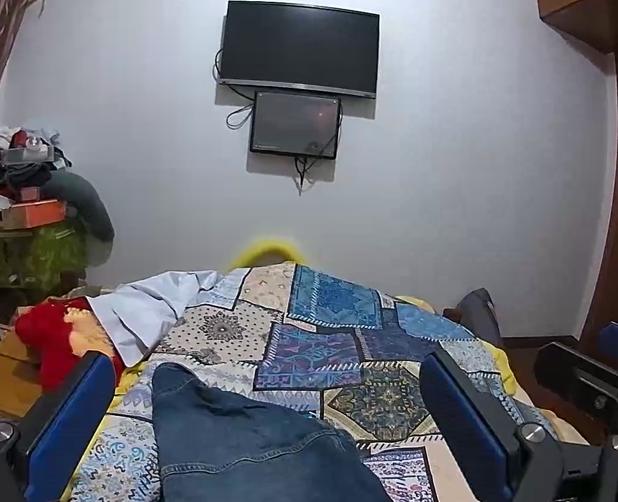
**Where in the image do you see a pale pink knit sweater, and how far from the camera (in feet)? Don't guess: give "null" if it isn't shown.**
null

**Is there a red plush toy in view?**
Yes

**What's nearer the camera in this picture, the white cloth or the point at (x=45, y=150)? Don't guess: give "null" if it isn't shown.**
white cloth

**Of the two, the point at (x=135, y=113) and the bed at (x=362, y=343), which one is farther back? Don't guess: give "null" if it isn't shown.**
point at (x=135, y=113)

